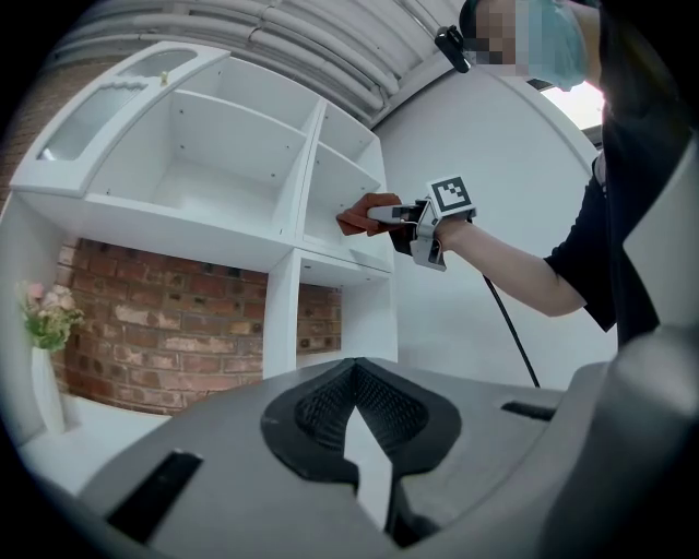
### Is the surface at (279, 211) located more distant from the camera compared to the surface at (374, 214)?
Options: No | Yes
Yes

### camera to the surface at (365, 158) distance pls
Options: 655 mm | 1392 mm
655 mm

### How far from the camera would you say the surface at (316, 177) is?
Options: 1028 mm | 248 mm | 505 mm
505 mm

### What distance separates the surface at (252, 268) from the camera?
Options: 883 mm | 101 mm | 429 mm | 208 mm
429 mm

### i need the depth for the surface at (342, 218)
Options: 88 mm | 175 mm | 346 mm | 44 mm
346 mm

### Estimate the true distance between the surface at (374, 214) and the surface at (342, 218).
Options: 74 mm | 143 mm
74 mm

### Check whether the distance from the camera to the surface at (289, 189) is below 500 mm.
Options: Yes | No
Yes

